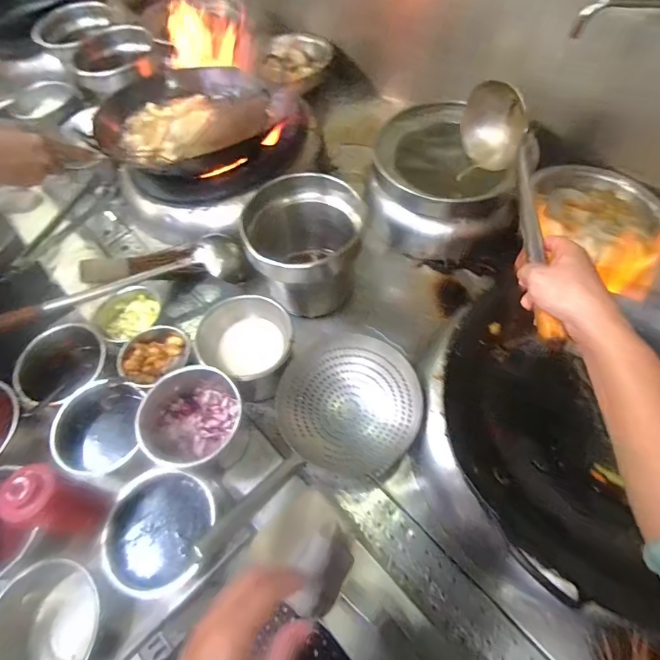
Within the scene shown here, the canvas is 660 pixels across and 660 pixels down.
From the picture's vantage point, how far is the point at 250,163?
35.29 inches

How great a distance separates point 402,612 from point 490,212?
2.352 ft

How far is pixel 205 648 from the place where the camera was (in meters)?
0.308

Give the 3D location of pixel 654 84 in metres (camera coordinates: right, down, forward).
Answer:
(0.613, -0.464, 0.760)

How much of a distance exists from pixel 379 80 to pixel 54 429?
1.251 metres

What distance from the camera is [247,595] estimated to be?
331 millimetres

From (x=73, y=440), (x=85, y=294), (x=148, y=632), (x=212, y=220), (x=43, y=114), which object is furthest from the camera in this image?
(x=43, y=114)

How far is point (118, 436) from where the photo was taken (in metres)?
0.729

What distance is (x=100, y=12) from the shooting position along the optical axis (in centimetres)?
116.1

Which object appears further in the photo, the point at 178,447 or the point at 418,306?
the point at 418,306

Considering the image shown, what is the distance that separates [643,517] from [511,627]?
356mm

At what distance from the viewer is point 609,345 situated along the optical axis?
363mm

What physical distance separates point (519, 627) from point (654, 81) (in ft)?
3.181

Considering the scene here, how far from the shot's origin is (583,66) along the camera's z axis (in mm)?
814

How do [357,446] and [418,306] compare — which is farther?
[418,306]

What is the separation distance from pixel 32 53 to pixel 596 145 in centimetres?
168.3

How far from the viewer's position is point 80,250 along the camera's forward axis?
88.3 cm

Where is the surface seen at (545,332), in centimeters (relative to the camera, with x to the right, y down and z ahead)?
(22.0, 0.3, 41.0)

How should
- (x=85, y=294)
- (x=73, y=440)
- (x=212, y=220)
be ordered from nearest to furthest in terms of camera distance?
(x=73, y=440), (x=85, y=294), (x=212, y=220)

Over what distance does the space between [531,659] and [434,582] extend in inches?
5.78

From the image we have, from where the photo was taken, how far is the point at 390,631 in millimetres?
513

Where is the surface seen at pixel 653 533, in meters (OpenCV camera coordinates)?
(0.252, 0.159, 0.315)

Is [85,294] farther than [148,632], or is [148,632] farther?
[85,294]
